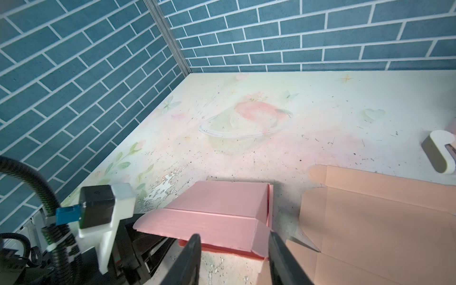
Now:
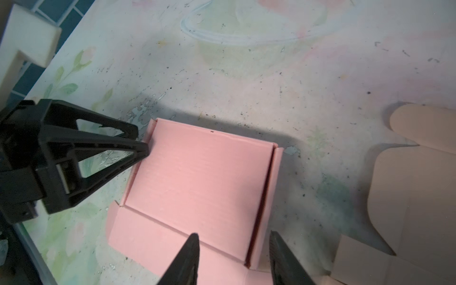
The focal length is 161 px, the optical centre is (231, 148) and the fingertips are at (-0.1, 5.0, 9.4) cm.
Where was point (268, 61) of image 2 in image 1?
[247, 146]
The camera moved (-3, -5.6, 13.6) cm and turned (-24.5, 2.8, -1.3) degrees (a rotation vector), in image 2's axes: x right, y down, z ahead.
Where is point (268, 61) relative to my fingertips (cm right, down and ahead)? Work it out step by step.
Match in image 1: (247, 146)
Lens distortion: small
With the camera's turn undone = (247, 146) rotated by (24.5, -2.8, 1.3) degrees = (241, 73)
Shift in x = 241 - 268 = -27 px
Pixels from centre = 241 - 231 = 10 px
Depth = (focal length * move right - pixels from centre * move ahead) / shift = (161 * (-3) - 10 * 13.6) / (-27) = (-483 - 136) / (-27) = -619 / (-27) = 22.9 cm
Right of the camera ~ 5.2 cm
Down from the camera ~ -11.6 cm
From the fingertips = (right, down, depth) - fingertips = (5.2, -11.6, 22.9) - (-0.1, 5.0, 9.4) = (5.3, -16.6, 13.5) cm
Is that point where the fingertips would close? no
